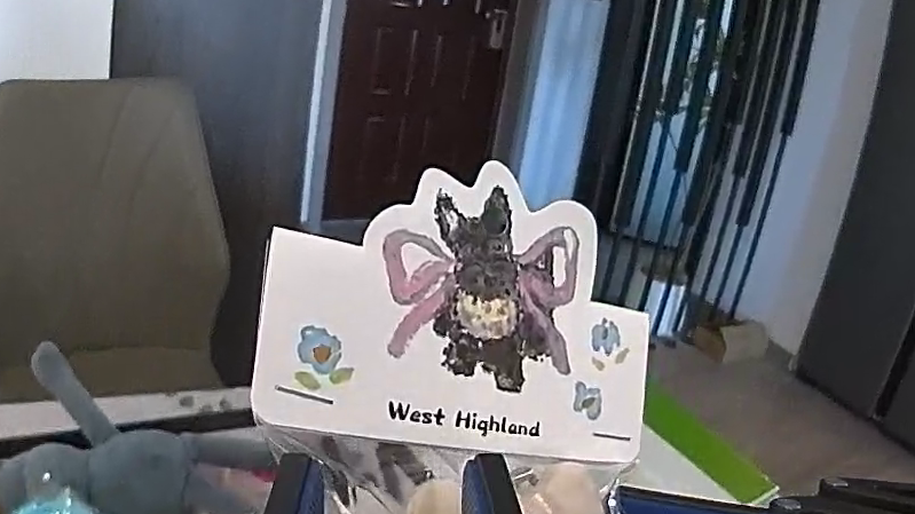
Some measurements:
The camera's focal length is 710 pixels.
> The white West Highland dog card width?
approx. 0.059m
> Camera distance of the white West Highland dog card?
approx. 0.151m
